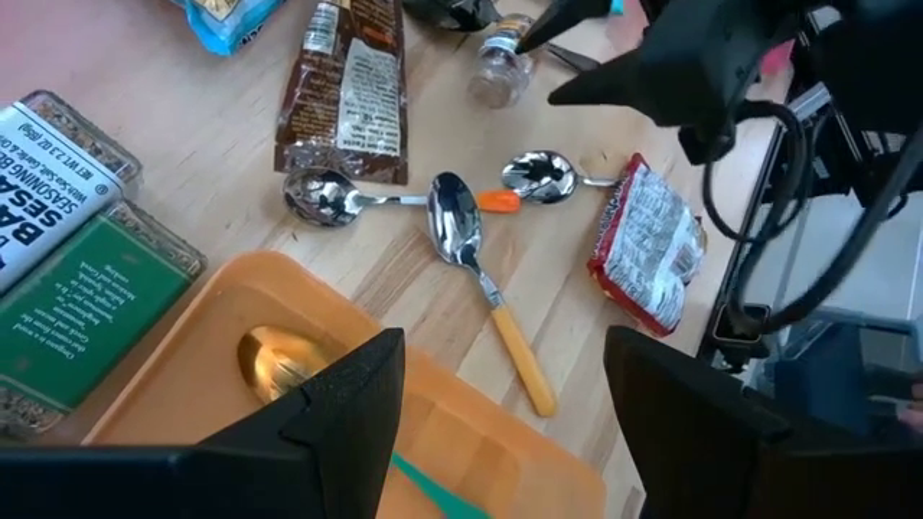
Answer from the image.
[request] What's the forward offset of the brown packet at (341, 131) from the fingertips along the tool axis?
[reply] 18.4 cm
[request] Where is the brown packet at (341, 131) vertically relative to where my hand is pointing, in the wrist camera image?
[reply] 3.5 cm up
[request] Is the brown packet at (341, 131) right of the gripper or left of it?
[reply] left
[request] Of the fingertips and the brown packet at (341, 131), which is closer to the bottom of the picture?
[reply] the fingertips
